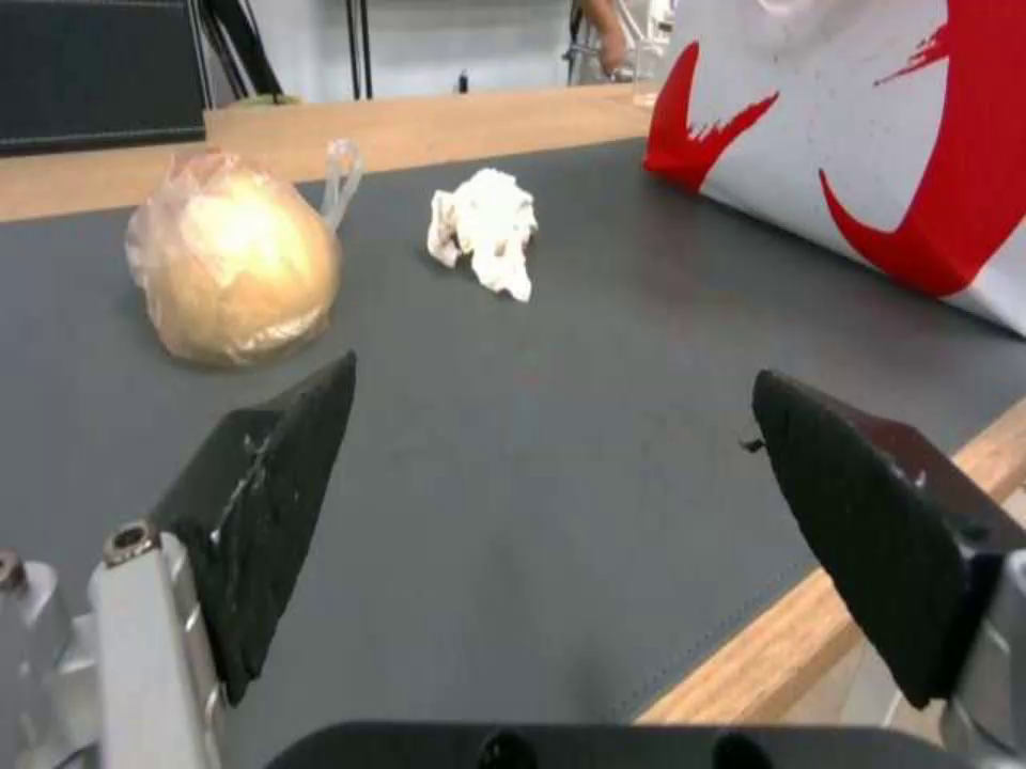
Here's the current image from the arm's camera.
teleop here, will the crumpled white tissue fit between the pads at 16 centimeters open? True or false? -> True.
